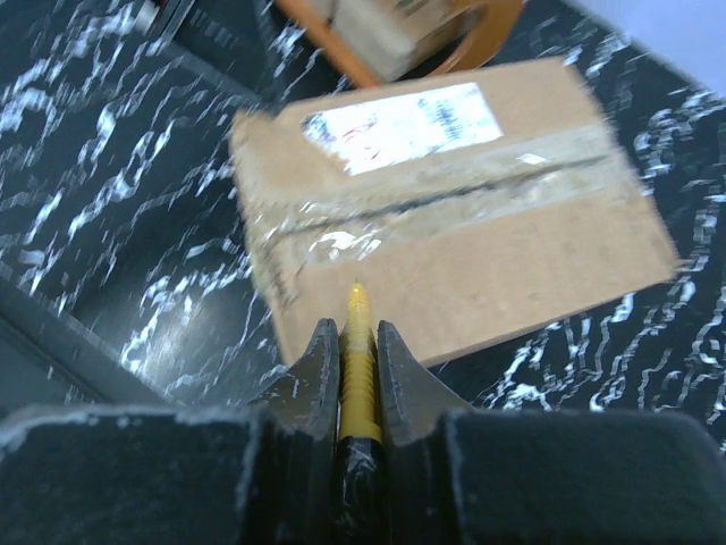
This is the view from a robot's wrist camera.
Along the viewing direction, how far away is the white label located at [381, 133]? ~29.7 centimeters
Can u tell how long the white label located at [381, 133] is ~12.1 centimeters
